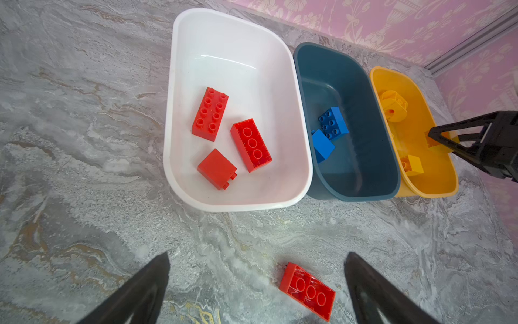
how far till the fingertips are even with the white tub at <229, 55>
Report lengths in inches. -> 10.7 inches
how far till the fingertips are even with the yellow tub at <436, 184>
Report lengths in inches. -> 9.1 inches
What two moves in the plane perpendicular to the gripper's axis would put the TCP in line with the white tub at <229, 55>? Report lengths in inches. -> 1.6 inches left, 3.7 inches up
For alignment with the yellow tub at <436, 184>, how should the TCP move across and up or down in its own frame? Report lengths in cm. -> 35.6 centimetres right, 11.3 centimetres down
